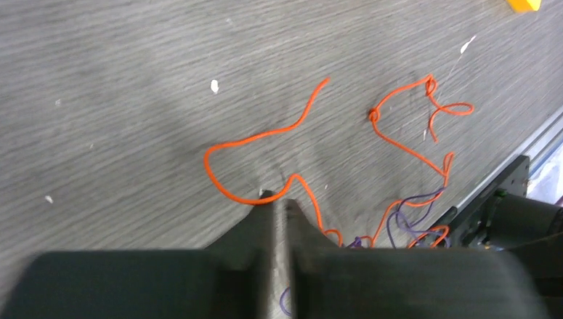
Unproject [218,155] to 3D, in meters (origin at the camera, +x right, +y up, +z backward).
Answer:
(-0.031, 0.002, -0.156)

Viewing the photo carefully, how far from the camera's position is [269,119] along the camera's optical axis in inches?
6.63

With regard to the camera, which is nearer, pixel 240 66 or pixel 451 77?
pixel 240 66

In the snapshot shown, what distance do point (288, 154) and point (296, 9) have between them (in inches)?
3.03

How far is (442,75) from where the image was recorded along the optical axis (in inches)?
10.06

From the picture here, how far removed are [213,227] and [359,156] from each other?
0.112 metres

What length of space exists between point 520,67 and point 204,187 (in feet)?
1.225

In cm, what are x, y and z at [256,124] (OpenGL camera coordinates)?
(-1.3, 1.8, -16.5)

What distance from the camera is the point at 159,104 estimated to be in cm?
13.5

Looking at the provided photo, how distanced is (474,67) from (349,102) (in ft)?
0.539

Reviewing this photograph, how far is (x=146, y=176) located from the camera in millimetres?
138

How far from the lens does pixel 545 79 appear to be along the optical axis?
394 mm

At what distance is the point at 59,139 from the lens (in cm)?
11.7

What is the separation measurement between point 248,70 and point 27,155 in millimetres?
96

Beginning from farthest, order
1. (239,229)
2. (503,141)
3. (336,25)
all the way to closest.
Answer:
(503,141) > (336,25) > (239,229)

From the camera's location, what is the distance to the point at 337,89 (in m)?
0.193

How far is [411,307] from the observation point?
0.100ft

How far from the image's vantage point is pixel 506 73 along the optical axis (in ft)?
1.065

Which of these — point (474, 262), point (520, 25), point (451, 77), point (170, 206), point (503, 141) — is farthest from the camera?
point (503, 141)

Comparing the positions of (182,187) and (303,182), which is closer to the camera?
(182,187)

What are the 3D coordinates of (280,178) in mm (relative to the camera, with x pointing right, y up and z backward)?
(-1, -11, -181)

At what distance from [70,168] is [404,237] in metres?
0.253

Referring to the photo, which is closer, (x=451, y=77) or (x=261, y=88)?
(x=261, y=88)
